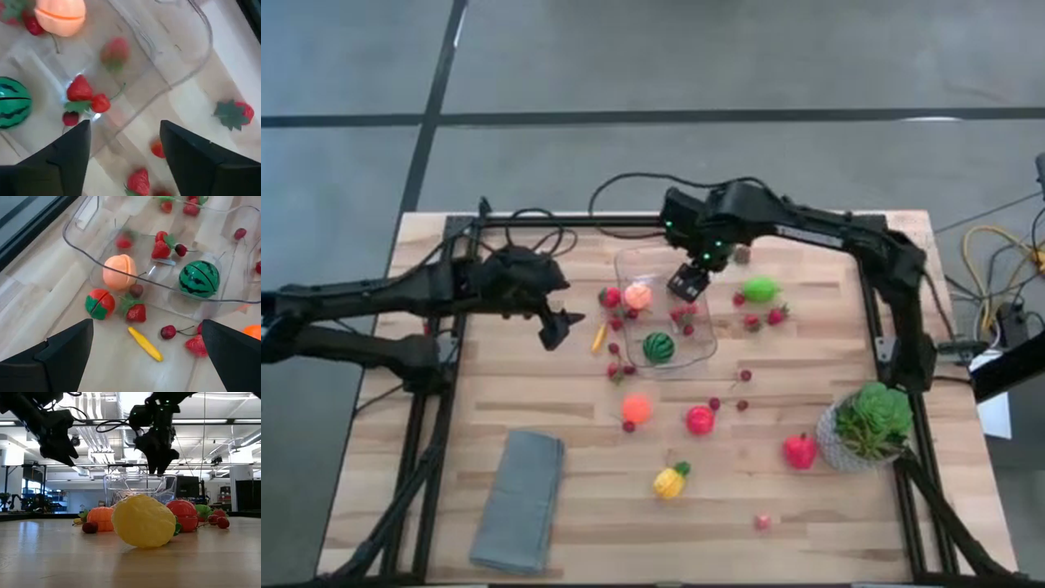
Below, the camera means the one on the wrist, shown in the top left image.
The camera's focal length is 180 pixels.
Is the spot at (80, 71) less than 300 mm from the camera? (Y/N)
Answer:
Y.
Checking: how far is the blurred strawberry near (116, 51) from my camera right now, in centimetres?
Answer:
23.1 cm.
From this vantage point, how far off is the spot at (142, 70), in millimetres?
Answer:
239 mm.
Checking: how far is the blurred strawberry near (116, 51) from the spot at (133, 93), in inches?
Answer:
2.3 in.
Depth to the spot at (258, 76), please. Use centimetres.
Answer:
25.6 cm.
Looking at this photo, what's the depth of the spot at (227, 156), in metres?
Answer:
0.067 m.
